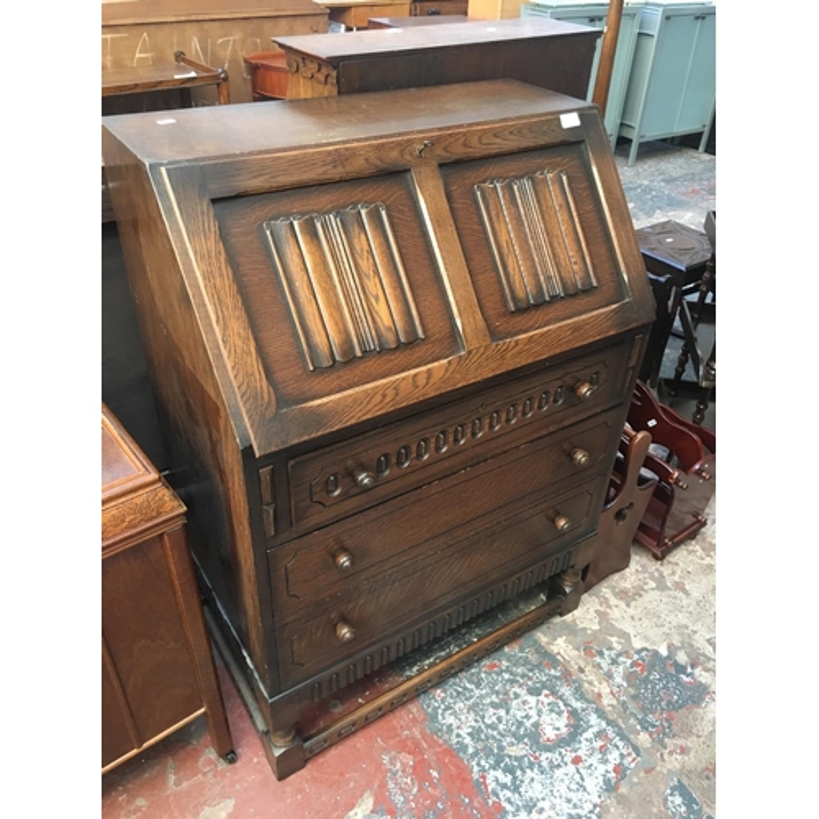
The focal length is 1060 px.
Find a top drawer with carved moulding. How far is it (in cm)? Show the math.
Pixel: (449, 436)
Endpoints: (292, 502), (626, 364)
Span in the image = √((626 − 292)² + (502 − 364)²) = 361 px
Physical span ≈ 58.2 cm
Depth = focal length × physical span ÷ span in the image = 1060 × 58.2 ÷ 361 = 170.9 cm
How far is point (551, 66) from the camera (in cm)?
209.0
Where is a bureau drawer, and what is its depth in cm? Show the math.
Pixel: (436, 515)
Endpoints: (272, 590), (619, 429)
Span in the image = √((619 − 272)² + (590 − 429)²) = 383 px
Physical span ≈ 64.8 cm
Depth = focal length × physical span ÷ span in the image = 1060 × 64.8 ÷ 383 = 179.3 cm
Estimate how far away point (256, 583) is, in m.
1.639
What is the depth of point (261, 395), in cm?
147.9
